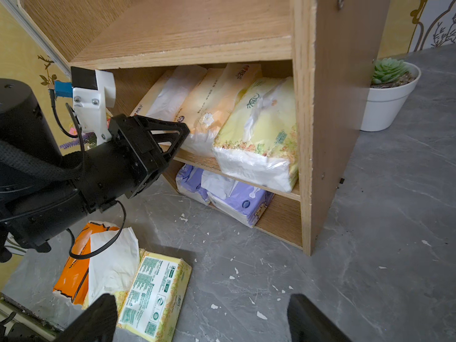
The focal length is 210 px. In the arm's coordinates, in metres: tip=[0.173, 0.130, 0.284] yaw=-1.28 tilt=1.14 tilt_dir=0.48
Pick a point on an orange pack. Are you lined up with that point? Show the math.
Orange pack: pixel (72, 284)
Going straight down, the gripper lands at: (271, 338)
Offset right in the image ≈ -0.349 m
Offset up in the image ≈ 0.077 m
Image right, in the arm's axes = (cos(yaw), sin(yaw)) = (cos(-1.28), sin(-1.28)) = (0.287, -0.958)
Image up, in the arm's axes = (-sin(yaw), cos(yaw)) = (0.958, 0.287)
Move = offset right × image right + offset up × image up = -0.349 × (0.287, -0.958) + 0.077 × (0.958, 0.287) = (-0.026, 0.356) m
New position = tip + move = (0.173, 0.130) + (-0.026, 0.356) = (0.147, 0.486) m
Length of the move = √((-0.026)² + 0.356²) = 0.357 m
Lined up (within 0.02 m)? 0.357 ≥ 0.02, so no
